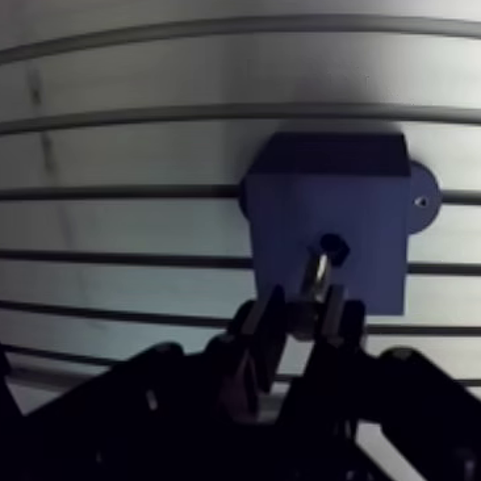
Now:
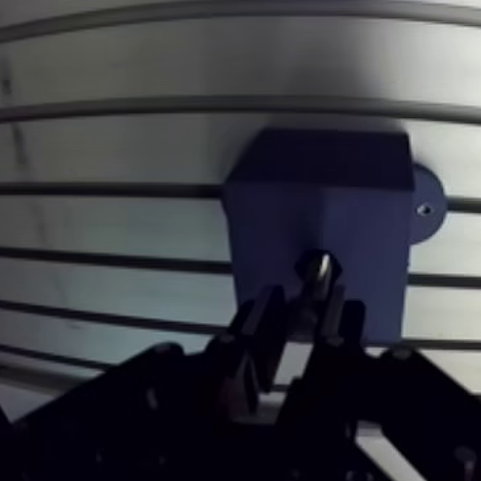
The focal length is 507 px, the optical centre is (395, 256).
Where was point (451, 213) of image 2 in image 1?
[445, 205]
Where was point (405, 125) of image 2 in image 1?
[401, 126]
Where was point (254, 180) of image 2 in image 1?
[273, 172]
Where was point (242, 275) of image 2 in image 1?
[262, 258]
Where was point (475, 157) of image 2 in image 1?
[465, 153]
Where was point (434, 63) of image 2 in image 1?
[426, 71]
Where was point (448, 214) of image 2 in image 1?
[443, 206]
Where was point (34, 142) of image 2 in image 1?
[62, 149]
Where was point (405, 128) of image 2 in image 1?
[401, 129]
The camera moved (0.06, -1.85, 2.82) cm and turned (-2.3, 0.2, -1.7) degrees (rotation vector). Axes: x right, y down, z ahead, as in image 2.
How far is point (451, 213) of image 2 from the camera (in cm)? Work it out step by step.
In image 1: (445, 205)
Lens distortion: small
With the camera's turn undone = (445, 205) rotated by (2.3, -0.2, 1.7) degrees = (445, 186)
Disparity in y = 186 - 213 = -27 px
Pixels from centre = 186 - 256 = -70 px
Depth = (focal length * move down - pixels from centre * move ahead) / disparity = (507 * (-1.85) - (-70) * 2.82) / (-27) = (-937.95 - (-197.4)) / (-27) = -740.55 / (-27) = 27.4 cm
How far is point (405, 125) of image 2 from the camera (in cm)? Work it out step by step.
In image 1: (401, 126)
Lens distortion: small
With the camera's turn undone = (401, 126) rotated by (2.3, -0.2, 1.7) degrees = (403, 104)
Disparity in y = 104 - 125 = -21 px
Pixels from centre = 104 - 256 = -152 px
Depth = (focal length * move down - pixels from centre * move ahead) / disparity = (507 * (-1.85) - (-152) * 2.82) / (-21) = (-937.95 - (-428.64)) / (-21) = -509.31 / (-21) = 24.3 cm
